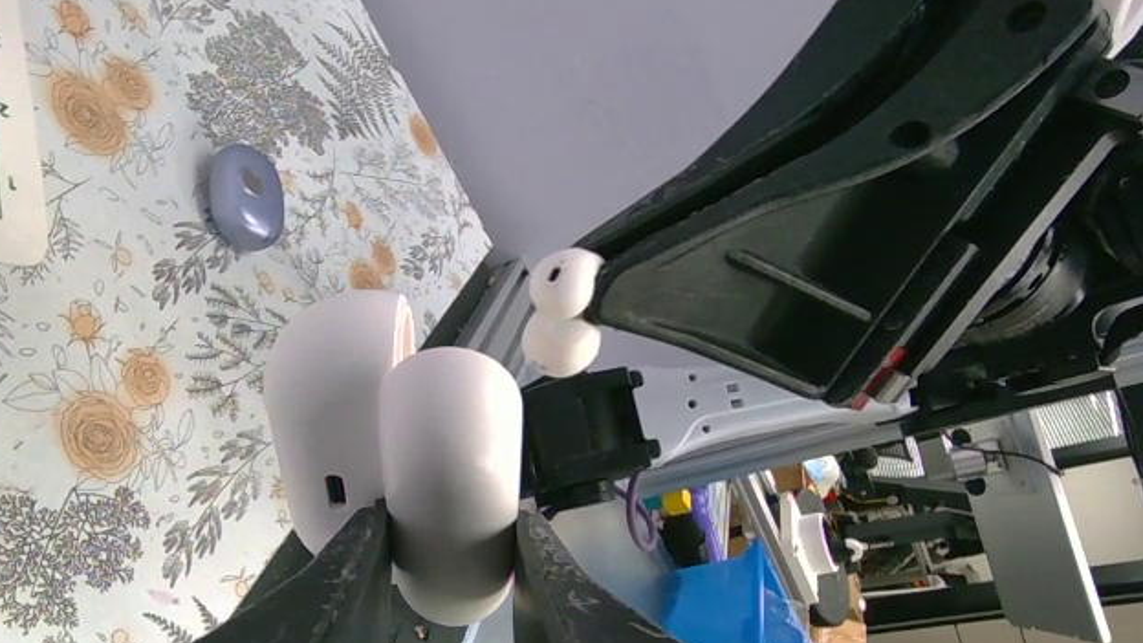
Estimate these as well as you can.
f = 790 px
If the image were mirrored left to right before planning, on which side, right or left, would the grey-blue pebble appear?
right
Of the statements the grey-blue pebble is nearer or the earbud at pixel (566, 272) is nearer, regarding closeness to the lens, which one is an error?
the grey-blue pebble is nearer
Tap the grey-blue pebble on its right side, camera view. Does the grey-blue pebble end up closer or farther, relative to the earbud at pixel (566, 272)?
farther
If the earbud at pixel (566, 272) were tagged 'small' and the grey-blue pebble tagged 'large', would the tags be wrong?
no
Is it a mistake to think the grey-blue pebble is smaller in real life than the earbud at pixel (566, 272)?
yes
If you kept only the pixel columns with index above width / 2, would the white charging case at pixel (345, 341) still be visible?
no
